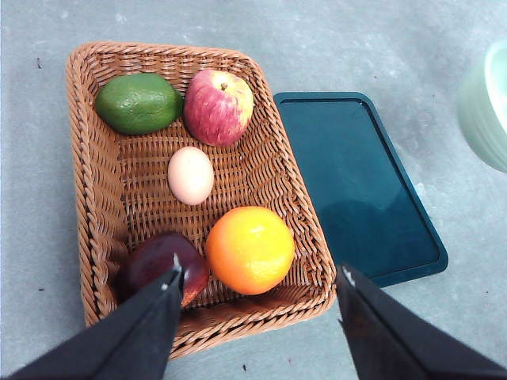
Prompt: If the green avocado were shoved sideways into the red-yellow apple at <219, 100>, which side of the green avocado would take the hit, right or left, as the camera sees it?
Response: right

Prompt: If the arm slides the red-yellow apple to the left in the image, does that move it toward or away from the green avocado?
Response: toward

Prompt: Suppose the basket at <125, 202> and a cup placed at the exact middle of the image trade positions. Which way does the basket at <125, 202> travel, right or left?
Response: right

